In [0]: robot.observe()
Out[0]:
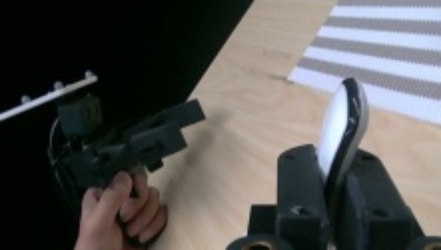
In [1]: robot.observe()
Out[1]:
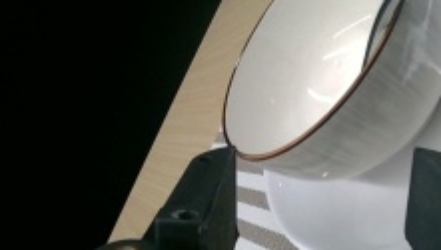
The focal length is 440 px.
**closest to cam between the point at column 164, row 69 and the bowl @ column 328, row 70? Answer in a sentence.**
The bowl @ column 328, row 70 is closest.

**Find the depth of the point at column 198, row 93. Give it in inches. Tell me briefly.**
Roughly 20.4in.

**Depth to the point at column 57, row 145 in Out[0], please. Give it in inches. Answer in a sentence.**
Its depth is about 16.3in.

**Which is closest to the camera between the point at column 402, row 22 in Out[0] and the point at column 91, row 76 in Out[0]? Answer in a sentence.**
The point at column 402, row 22 in Out[0] is closer.

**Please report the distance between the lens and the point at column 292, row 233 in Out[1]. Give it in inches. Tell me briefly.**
Approximately 8.5in.

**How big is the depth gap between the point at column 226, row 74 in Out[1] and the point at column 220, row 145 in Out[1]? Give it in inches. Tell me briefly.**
Close to 2.8in.

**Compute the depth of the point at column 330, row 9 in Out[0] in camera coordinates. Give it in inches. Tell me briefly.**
15.9in from the camera.

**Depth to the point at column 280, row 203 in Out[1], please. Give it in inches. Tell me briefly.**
9.4in or so.

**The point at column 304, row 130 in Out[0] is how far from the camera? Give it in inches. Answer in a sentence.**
I'd estimate 13.2in.

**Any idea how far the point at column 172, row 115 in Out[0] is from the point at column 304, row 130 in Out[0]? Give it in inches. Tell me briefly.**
Just about 6.2in.

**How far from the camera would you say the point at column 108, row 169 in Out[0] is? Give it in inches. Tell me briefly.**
Roughly 14.1in.

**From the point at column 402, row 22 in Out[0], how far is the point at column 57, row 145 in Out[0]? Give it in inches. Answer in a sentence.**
That's roughly 12.3in.

